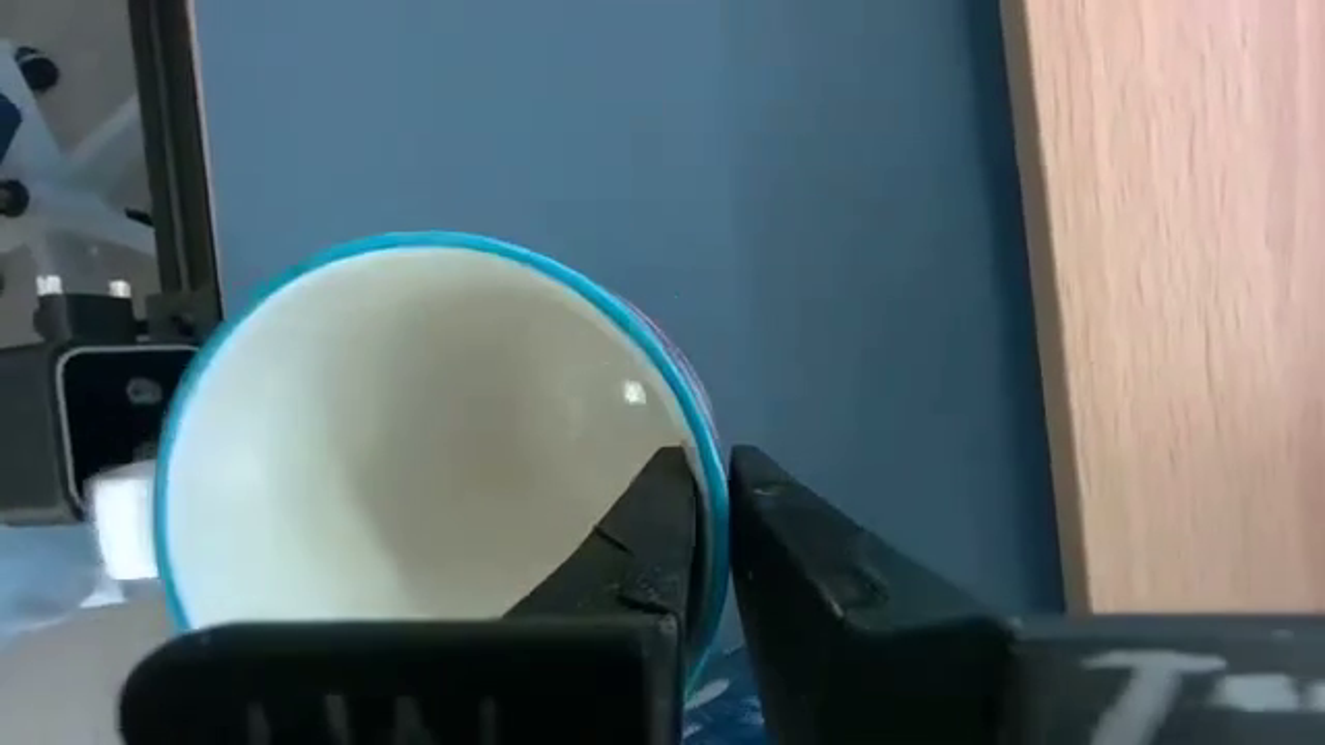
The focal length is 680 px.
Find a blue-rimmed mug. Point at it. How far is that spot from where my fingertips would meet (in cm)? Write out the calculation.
Where the fingertips would meet: pixel (728, 485), depth ≈ 10.9 cm
Blue-rimmed mug: pixel (394, 520), depth ≈ 12.1 cm
Ahead = object depth - fingertip depth = 12.1 - 10.9 = 1.2 cm
Right of the fingertips ≈ -5.9 cm
Down from the fingertips ≈ 0.8 cm
Total distance = sqrt(ahead^2 + right^2 + down^2) = sqrt(1.2^2 + (-5.9)^2 + 0.8^2) = 6.1 cm
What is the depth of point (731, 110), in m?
0.181
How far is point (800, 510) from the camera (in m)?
0.082
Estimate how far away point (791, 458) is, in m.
0.185
